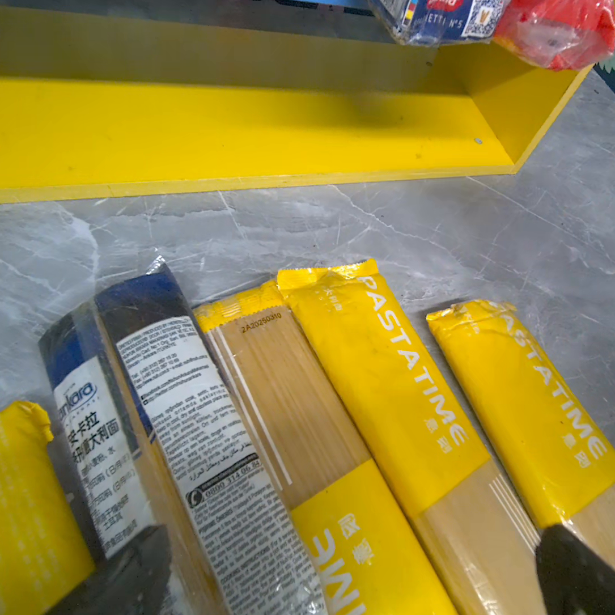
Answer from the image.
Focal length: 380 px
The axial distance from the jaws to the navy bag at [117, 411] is 0.09 m.
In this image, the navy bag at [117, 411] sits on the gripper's left.
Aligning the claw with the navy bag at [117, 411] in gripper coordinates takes 0.11 m to the left and 0.03 m down.
